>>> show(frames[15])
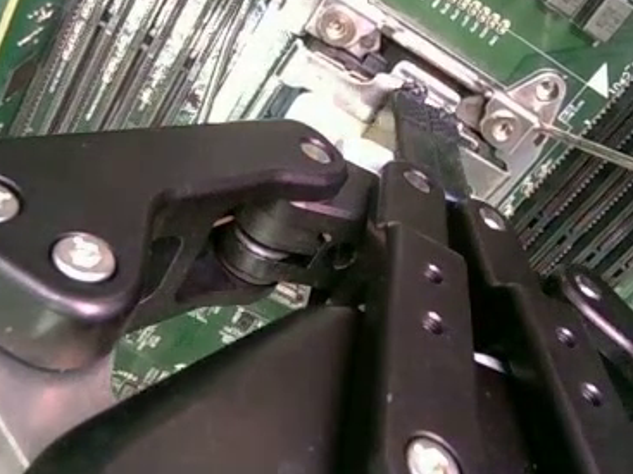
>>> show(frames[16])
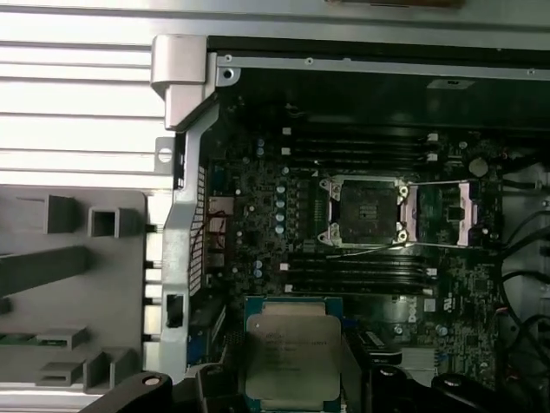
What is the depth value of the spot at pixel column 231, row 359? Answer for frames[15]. 7.5 centimeters
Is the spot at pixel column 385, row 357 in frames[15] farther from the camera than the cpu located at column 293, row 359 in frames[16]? no
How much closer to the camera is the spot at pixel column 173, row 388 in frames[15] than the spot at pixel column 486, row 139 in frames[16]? 29.3 centimeters
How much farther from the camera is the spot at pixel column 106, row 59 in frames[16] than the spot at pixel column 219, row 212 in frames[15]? 28.3 centimeters
